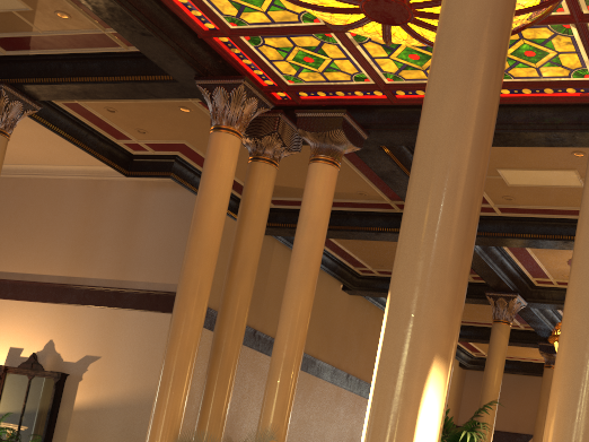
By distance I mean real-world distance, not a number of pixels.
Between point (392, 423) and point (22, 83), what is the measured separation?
32.6 feet

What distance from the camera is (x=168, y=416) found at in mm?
10530

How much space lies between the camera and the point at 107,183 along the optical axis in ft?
55.5

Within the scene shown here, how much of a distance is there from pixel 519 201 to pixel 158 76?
534 centimetres

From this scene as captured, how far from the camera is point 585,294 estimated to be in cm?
394

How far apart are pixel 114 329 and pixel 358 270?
5.65m

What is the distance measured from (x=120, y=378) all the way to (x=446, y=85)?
1183 cm

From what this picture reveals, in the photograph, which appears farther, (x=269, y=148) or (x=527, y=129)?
(x=269, y=148)

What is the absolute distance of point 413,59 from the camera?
35.0 ft

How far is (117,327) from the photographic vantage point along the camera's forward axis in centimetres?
1587

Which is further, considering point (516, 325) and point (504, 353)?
point (516, 325)

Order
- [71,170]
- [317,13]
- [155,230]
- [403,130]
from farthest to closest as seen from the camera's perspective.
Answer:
[71,170] > [155,230] > [403,130] > [317,13]

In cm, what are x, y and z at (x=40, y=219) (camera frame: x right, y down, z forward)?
(-418, 5, 1735)

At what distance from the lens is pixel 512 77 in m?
10.6

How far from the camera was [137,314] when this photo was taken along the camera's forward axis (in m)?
15.8

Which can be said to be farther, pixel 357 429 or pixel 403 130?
pixel 357 429

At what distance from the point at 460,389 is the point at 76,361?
13.6 meters

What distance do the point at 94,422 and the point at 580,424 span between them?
12.7 m

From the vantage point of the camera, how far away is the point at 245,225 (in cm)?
1188

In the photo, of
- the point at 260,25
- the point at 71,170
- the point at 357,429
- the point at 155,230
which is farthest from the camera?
the point at 357,429

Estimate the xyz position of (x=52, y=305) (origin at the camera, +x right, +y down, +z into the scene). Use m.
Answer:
(-3.87, 1.41, 16.62)

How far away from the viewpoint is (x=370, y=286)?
19929 millimetres

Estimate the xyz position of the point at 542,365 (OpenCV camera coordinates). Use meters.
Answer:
(6.58, 3.74, 25.30)
